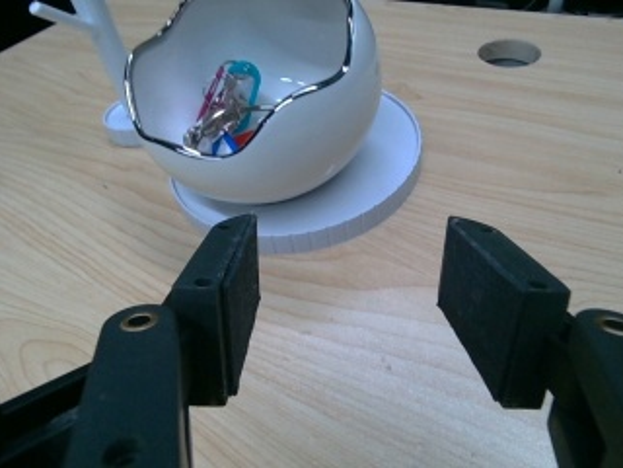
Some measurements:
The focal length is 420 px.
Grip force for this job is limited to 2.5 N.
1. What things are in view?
White bowl, small colorful metal items, round white base, table, black gripper
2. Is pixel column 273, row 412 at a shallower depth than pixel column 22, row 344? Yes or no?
yes
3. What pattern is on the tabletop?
Light wood grain
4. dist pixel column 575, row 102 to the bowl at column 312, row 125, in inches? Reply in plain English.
Straight-line distance, pixel column 575, row 102 to the bowl at column 312, row 125: 8.8 inches.
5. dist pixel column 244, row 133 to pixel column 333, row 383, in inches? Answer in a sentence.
The distance from pixel column 244, row 133 to pixel column 333, row 383 is 6.1 inches.
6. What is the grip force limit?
The grip force limit is 2.5 N.
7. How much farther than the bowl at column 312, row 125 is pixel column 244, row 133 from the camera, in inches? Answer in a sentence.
Compared with the bowl at column 312, row 125, pixel column 244, row 133 is farther from the lens by 2.9 inches.
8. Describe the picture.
A black gripper is open over a light wooden table, with a white silver-rimmed bowl holding small colorful items on a round white base beyond it.
